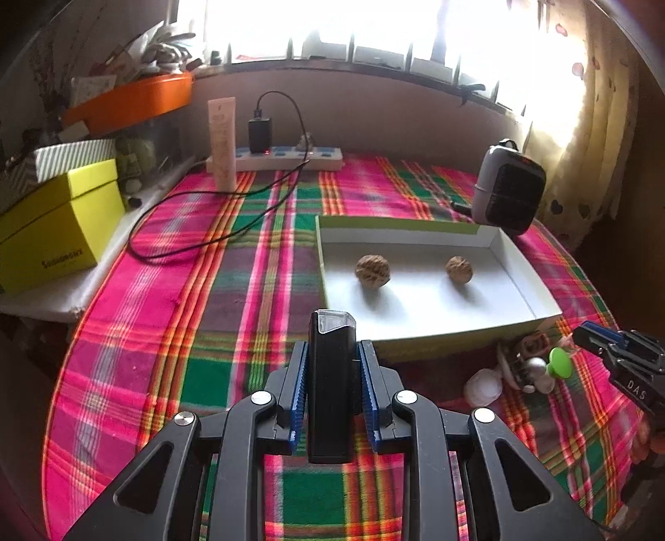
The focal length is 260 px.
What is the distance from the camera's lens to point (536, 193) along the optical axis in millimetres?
283

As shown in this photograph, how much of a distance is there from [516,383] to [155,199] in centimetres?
53.6

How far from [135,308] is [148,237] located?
118 millimetres

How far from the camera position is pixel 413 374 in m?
0.177

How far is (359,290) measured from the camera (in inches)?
9.12

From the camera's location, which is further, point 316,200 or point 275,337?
point 316,200

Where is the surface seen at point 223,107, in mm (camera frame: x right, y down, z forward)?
(-147, -236, 265)

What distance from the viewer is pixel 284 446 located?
0.067 metres

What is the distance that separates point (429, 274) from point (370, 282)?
0.077 m

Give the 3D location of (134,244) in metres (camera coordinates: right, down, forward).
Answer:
(-0.252, -0.048, 0.252)

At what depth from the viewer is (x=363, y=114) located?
50.2 cm

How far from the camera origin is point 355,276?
0.243m

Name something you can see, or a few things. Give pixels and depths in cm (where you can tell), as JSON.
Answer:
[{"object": "beige tube", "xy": [222, 142], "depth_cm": 29.7}, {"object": "power strip", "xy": [287, 160], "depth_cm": 41.4}, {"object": "black cable", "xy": [201, 244]}, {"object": "shallow white box", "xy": [536, 287], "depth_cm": 22.2}]

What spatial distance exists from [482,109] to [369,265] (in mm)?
653

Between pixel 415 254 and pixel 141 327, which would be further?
pixel 415 254

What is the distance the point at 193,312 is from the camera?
199 millimetres

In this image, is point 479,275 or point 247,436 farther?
point 479,275

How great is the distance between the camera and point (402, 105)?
491 mm
